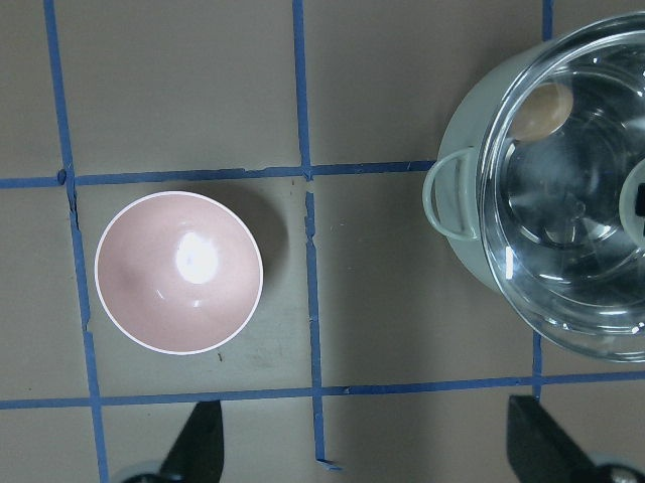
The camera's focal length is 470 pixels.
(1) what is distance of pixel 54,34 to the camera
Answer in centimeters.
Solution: 44.8
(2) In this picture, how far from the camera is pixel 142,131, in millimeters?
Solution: 463
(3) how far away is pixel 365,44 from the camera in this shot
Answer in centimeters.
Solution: 45.4
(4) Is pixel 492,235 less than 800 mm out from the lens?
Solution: yes
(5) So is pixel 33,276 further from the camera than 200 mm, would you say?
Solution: yes
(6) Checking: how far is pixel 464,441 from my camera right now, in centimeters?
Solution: 51.6
